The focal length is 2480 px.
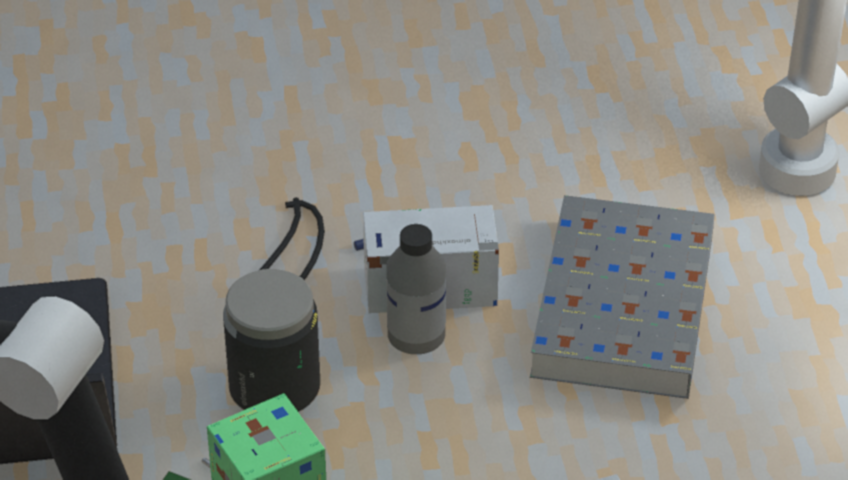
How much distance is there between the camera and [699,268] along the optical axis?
236.8 cm

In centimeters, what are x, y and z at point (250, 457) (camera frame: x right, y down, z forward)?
(-13.7, 17.2, 196.3)

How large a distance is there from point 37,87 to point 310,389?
54.9cm

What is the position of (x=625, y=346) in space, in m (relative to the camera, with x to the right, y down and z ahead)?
(0.187, 0.099, 2.294)

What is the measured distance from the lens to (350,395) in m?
2.296

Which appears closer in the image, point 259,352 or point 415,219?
point 259,352

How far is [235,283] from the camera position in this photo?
2235mm

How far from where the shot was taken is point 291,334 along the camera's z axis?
220.6 centimetres

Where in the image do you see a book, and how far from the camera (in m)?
(623, 297), 2.340 m

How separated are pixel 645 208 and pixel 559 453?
305mm

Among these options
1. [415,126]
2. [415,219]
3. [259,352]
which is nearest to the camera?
[259,352]

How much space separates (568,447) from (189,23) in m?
0.724

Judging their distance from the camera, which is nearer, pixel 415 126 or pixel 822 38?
pixel 822 38

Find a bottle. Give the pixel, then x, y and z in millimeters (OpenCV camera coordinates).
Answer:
[416,293], at (-7, 49, 2278)

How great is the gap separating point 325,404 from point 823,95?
57.9 cm

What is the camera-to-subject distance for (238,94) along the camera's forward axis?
102.63 inches

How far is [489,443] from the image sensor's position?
2253mm

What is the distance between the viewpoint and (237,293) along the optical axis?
2.225 m

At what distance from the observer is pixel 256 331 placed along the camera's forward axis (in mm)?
2196
